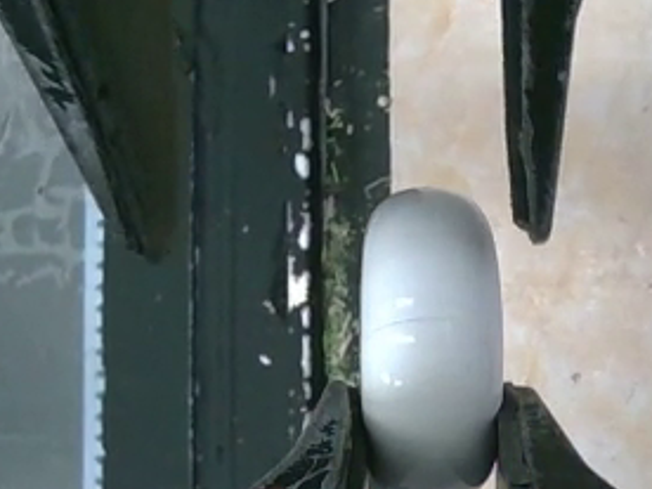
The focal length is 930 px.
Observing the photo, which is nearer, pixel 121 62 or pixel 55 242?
pixel 121 62

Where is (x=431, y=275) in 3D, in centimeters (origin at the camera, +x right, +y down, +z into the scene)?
(1.4, 0.4, 12.4)

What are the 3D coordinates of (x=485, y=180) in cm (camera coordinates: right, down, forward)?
(7.2, -2.9, 41.4)

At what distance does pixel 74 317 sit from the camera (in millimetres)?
503

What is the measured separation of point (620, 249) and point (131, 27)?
0.297m

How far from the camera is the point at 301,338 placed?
0.448 metres

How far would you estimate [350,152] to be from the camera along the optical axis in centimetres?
45.7

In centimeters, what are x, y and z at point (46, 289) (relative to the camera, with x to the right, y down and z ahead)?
(-14.4, 2.4, 51.2)

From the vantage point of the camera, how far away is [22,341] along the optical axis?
51.7 centimetres

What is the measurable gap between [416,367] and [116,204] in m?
0.045

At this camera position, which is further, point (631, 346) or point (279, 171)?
point (279, 171)

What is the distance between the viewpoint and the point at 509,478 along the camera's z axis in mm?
100

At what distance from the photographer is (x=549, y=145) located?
0.116m

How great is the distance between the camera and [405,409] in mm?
121

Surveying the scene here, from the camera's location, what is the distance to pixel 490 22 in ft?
1.378

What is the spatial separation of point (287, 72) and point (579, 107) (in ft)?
0.481

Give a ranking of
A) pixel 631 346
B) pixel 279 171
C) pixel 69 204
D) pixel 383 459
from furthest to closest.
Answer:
pixel 69 204 > pixel 279 171 > pixel 631 346 > pixel 383 459

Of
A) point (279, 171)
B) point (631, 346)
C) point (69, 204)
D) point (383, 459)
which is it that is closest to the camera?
point (383, 459)

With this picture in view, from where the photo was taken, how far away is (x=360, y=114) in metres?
0.456

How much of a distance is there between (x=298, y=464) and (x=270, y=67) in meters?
0.378

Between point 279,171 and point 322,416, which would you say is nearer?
point 322,416

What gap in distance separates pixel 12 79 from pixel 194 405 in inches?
8.17

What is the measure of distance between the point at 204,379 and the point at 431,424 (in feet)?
1.167
